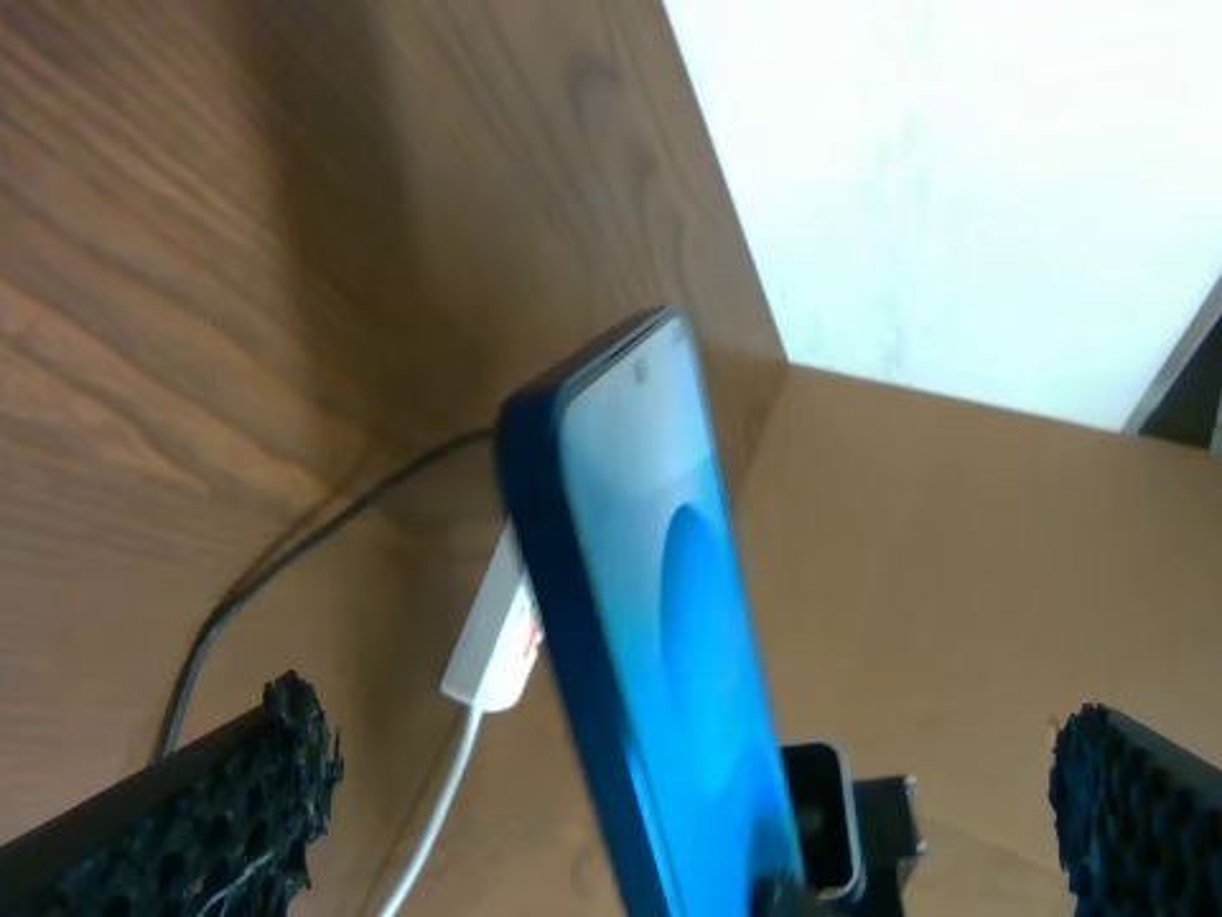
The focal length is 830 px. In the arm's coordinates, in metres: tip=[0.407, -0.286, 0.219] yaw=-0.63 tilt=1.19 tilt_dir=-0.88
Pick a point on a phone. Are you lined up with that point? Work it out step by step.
Phone: pixel (604, 436)
Going straight down, the gripper lands at: (624, 726)
Gap right in the picture: about 0.022 m (measured in the arm's xy plane; from this camera angle, the point appears left of the landing spot)
Gap up in the picture: about 0.024 m
Picture right, in the arm's axes = (cos(yaw), sin(yaw)) = (cos(-0.63), sin(-0.63)) = (0.808, -0.589)
Picture up, in the arm's axes = (-sin(yaw), cos(yaw)) = (0.589, 0.808)
Move = gap right * picture right + gap up * picture up = 0.022 * (0.808, -0.589) + 0.024 * (0.589, 0.808) = (0.032, 0.006) m
New position = tip + move = (0.407, -0.286) + (0.032, 0.006) = (0.439, -0.280) m
Distance to move = sqrt(0.032^2 + 0.006^2) = 0.033 m
Lined up (within 0.02 m)? 0.033 >= 0.02, so no
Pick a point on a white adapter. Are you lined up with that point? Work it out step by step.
White adapter: pixel (497, 650)
Going straight down, the gripper lands at: (624, 726)
Gap right in the picture: about 0.177 m (measured in the arm's xy plane; from this camera angle, the point appears left of the landing spot)
Gap up in the picture: about -0.290 m (measured in the arm's xy plane; from this camera angle, the point appears above the landing spot)
Picture right, in the arm's axes = (cos(yaw), sin(yaw)) = (cos(-0.63), sin(-0.63)) = (0.808, -0.589)
Picture up, in the arm's axes = (-sin(yaw), cos(yaw)) = (0.589, 0.808)
Move = gap right * picture right + gap up * picture up = 0.177 * (0.808, -0.589) + (-0.290) * (0.589, 0.808) = (-0.028, -0.339) m
New position = tip + move = (0.407, -0.286) + (-0.028, -0.339) = (0.379, -0.625) m
Distance to move = sqrt((-0.028)^2 + (-0.339)^2) = 0.340 m
Lined up (within 0.02 m)? 0.340 >= 0.02, so no
